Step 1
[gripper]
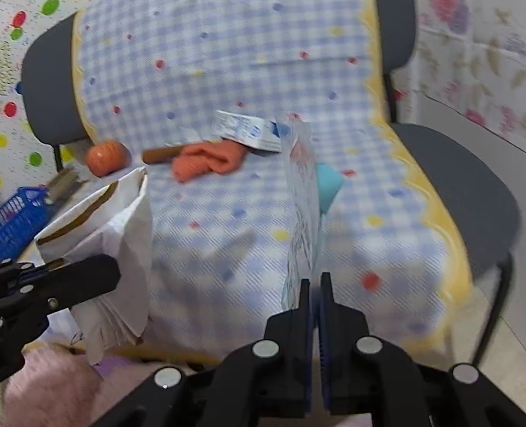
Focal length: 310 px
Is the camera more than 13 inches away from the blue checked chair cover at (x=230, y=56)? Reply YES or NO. YES
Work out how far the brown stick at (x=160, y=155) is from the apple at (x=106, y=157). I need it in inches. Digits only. 5.5
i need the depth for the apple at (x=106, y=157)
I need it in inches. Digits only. 20.7
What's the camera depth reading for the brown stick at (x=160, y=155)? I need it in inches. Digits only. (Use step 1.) 18.7
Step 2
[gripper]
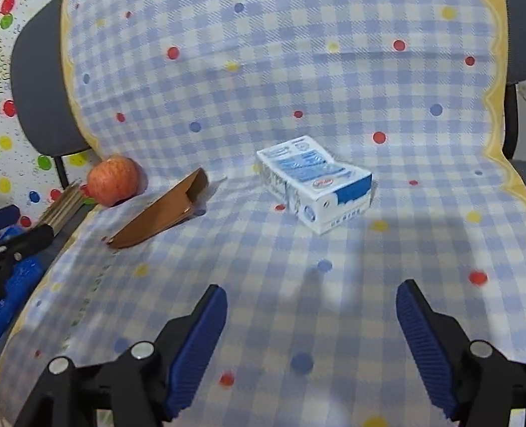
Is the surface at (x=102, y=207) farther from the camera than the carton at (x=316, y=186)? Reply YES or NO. YES
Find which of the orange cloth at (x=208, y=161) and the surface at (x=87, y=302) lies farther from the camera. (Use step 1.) orange cloth at (x=208, y=161)
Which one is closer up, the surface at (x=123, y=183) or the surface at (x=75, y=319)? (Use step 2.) surface at (x=75, y=319)
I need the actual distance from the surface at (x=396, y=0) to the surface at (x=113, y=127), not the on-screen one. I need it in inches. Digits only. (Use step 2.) 15.5
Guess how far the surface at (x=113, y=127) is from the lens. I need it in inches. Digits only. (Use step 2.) 15.7
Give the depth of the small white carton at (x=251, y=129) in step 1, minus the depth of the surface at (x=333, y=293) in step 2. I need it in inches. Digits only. 7.8
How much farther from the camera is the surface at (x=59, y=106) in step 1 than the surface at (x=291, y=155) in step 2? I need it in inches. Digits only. 8.6
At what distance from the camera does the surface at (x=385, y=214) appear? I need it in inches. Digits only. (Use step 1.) 11.3
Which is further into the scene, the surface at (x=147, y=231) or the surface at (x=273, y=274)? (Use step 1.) surface at (x=273, y=274)
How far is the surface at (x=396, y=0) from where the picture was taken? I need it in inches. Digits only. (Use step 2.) 9.5
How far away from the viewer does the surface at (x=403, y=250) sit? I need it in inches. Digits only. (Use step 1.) 9.7
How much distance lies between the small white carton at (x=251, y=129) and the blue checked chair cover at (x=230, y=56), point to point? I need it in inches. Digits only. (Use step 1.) 6.5
